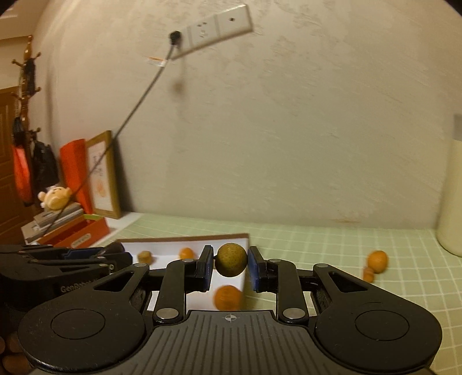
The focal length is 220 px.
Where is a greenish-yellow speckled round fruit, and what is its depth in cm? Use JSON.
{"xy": [231, 259], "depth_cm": 12.2}
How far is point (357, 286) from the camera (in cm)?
6.8
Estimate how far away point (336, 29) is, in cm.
30.8
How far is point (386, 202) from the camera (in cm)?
39.4
